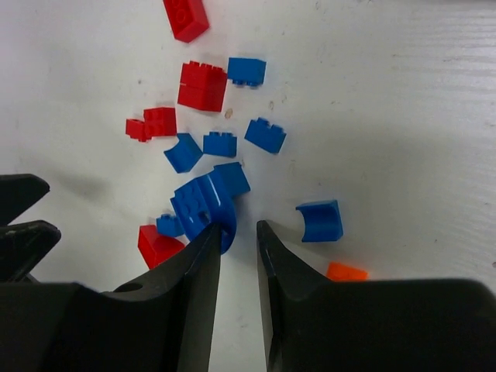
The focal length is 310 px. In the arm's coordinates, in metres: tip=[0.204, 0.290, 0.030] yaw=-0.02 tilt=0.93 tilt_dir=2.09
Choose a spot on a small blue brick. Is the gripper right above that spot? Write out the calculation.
Small blue brick: at (218, 143)
Going straight down, the gripper lands at: (238, 227)
Error right in the picture ≈ -0.012 m
Error up in the picture ≈ 0.041 m
Picture right, in the arm's axes = (cos(yaw), sin(yaw)) = (cos(-0.02), sin(-0.02)) = (1.000, -0.020)
Picture up, in the arm's axes = (-sin(yaw), cos(yaw)) = (0.020, 1.000)
Move = error right × picture right + error up × picture up = -0.012 × (1.000, -0.020) + 0.041 × (0.020, 1.000) = (-0.011, 0.041) m
Goal = tip + move = (0.204, 0.290) + (-0.011, 0.041) = (0.193, 0.331) m
Length of the move = √((-0.011)² + 0.041²) = 0.042 m
Lined up (within 0.02 m)? 0.042 ≥ 0.02, so no
